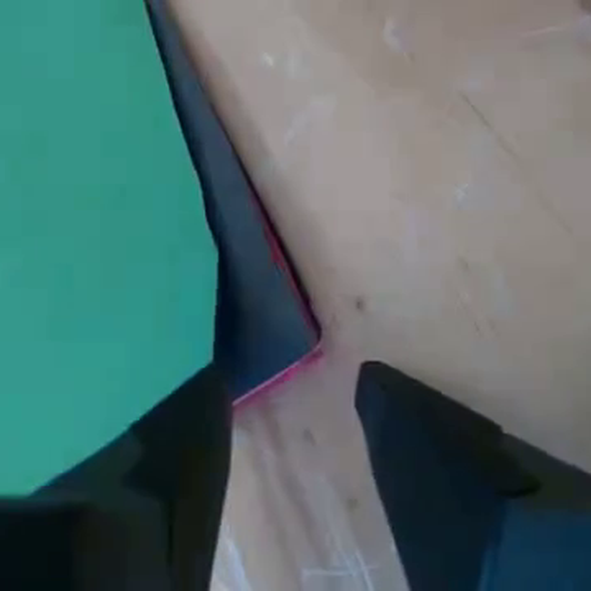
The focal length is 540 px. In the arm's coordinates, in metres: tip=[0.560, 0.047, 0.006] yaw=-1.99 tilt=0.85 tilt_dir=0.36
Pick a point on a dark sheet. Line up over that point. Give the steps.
Dark sheet: at (256, 312)
Where the gripper would land: (335, 389)
Error right in the picture ≈ -0.019 m
Error up in the picture ≈ 0.019 m
Picture right, in the arm's axes = (cos(yaw), sin(yaw)) = (cos(-1.99), sin(-1.99)) = (-0.407, -0.913)
Picture up, in the arm's axes = (-sin(yaw), cos(yaw)) = (0.913, -0.407)
Move = error right × picture right + error up × picture up = -0.019 × (-0.407, -0.913) + 0.019 × (0.913, -0.407) = (0.025, 0.010) m
New position = tip + move = (0.560, 0.047) + (0.025, 0.010) = (0.585, 0.057) m
Length of the move = √(0.025² + 0.010²) = 0.027 m
Lined up to begin with (within 0.02 m)? 0.027 ≥ 0.02, so no
